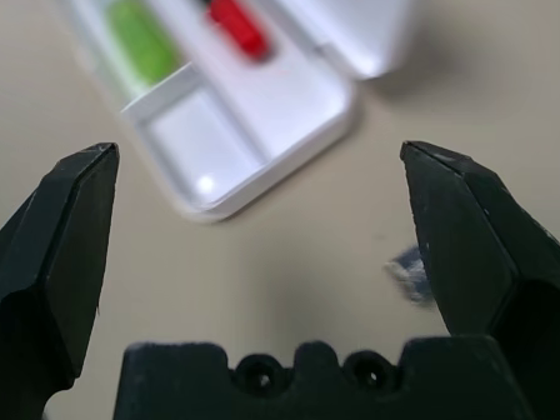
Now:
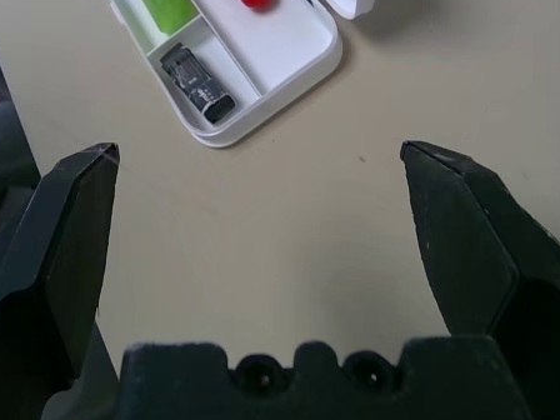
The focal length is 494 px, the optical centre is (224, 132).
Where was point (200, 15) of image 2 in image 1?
[189, 64]
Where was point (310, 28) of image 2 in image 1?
[317, 85]
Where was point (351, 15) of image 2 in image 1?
[375, 73]
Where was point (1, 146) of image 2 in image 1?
out of view
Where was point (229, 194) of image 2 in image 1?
[226, 280]
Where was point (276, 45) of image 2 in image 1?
[278, 103]
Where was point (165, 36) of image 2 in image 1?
[145, 89]
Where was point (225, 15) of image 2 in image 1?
[216, 66]
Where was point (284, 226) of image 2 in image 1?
[295, 322]
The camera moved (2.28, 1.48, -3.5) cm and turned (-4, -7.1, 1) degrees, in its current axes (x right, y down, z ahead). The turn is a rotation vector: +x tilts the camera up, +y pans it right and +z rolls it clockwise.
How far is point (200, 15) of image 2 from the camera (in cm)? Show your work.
Same point in image 1: (189, 64)
Lens distortion: small
Without the rotation = (189, 64) rotated by (4, 7.1, -1) degrees = (249, 29)
Shift in x = 249 - 200 = 49 px
Pixels from centre = 249 - 224 = 25 px
Depth = (focal length * move right - pixels from centre * move ahead) / shift = (494 * 2.28 - 25 * (-3.5)) / 49 = (1126.32 - (-87.5)) / 49 = 1213.82 / 49 = 24.8 cm
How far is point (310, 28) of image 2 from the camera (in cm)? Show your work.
Same point in image 1: (317, 85)
Lens distortion: small
Without the rotation = (317, 85) rotated by (4, 7.1, -1) degrees = (382, 46)
Shift in x = 382 - 310 = 72 px
Pixels from centre = 382 - 224 = 158 px
Depth = (focal length * move right - pixels from centre * move ahead) / shift = (494 * 2.28 - 158 * (-3.5)) / 72 = (1126.32 - (-553)) / 72 = 1679.32 / 72 = 23.3 cm
